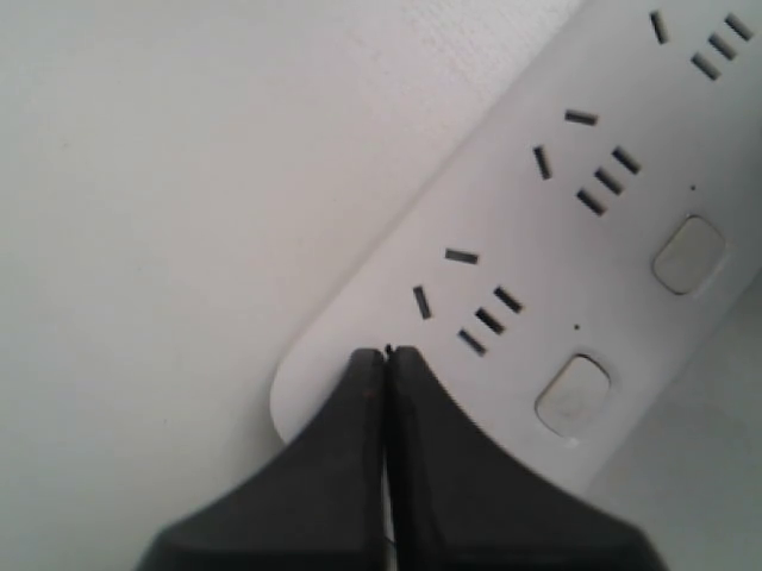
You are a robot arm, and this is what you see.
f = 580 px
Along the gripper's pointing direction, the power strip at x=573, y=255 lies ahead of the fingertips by 1.8 cm.
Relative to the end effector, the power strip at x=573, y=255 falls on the right.
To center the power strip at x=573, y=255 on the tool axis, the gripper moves 4.0 cm right and 2.8 cm up.
